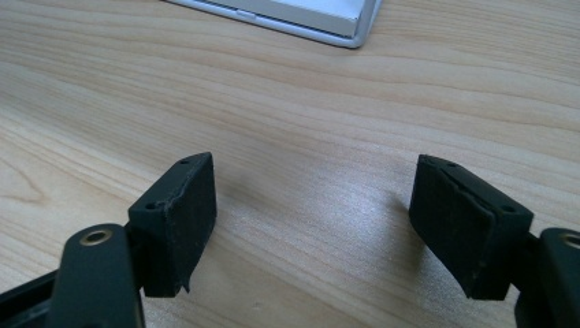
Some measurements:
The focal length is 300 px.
camera distance: the point at 151,179 less than the point at 54,40? Yes or no? Yes.
Estimate the distance between the camera and the point at 194,116. Approximately 12.5 cm.
Determine whether the point at 106,107 is located at a distance greater than 9.3 cm from the camera. Yes or no? Yes.
So how far away from us is the point at 173,261 in this picture? Approximately 6.5 cm.
